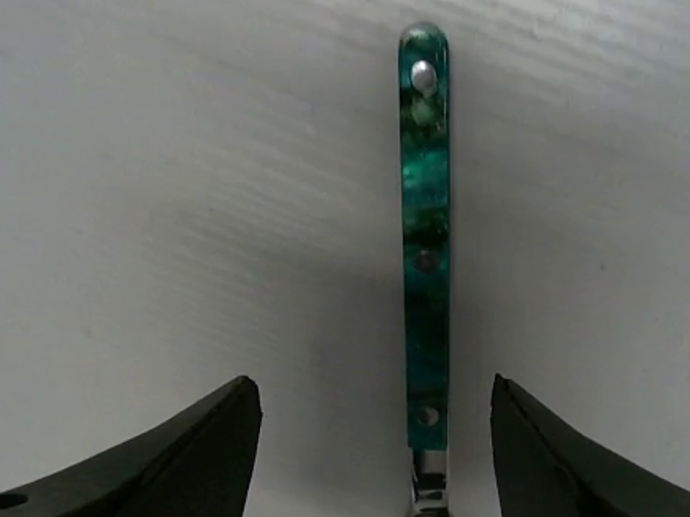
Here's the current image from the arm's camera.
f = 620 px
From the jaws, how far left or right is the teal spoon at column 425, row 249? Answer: 1.3 centimeters to the right, approximately.
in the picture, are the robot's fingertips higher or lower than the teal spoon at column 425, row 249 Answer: The robot's fingertips are lower in the picture.
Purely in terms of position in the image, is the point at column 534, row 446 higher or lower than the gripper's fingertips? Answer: In the image, the point at column 534, row 446 appears lower than the gripper's fingertips.
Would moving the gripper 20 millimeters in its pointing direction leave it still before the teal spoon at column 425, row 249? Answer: yes
